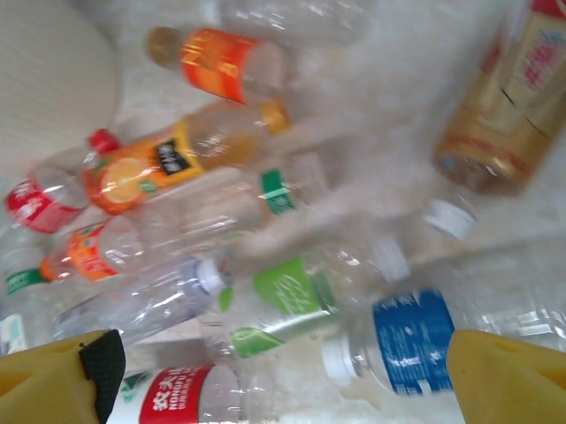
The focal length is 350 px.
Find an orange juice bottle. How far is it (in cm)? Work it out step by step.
Position in the image: (225, 134)
Edge pixels: (177, 121), (198, 175)
Size in the image = √((198 − 177)² + (175 − 121)²) = 58 px
Physical size ≈ 5.0 cm
Depth = focal length × physical size / size in the image = 350 × 5.0 / 58 = 30.2 cm
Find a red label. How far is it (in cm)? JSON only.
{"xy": [30, 207], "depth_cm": 34.9}
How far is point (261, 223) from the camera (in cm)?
30.0
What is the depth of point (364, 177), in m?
0.299
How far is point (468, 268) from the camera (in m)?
0.260
